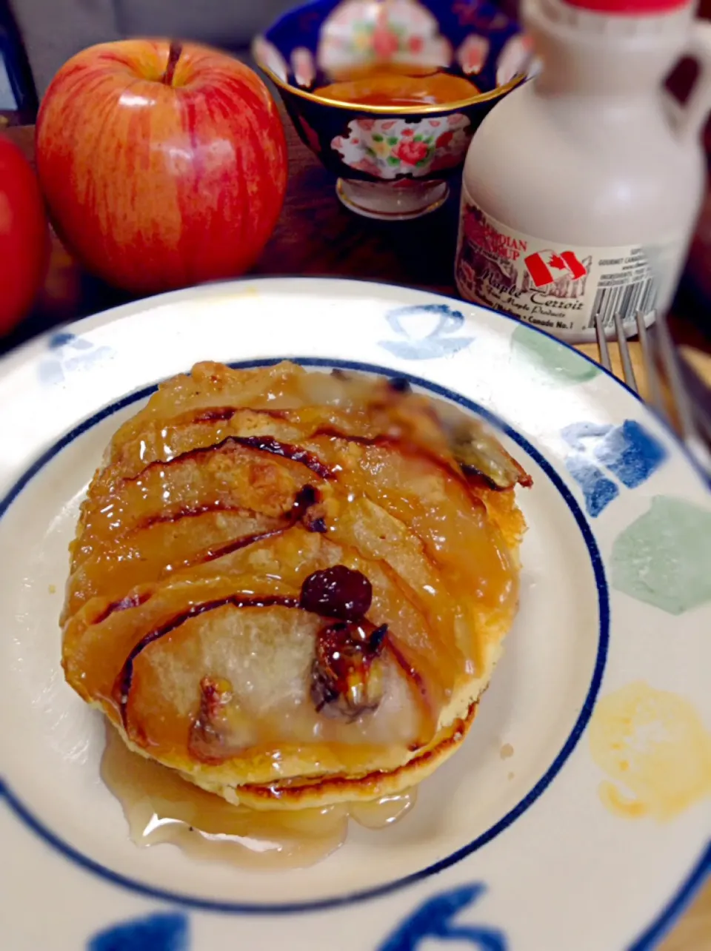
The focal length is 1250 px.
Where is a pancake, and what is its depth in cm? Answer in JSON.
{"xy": [293, 583], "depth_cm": 29.4}
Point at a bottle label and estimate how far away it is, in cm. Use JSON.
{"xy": [560, 275], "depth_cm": 37.0}
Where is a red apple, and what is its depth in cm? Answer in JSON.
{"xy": [161, 163], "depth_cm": 37.7}
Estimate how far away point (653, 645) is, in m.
0.307
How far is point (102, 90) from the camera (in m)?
0.379
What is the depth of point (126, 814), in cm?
29.7
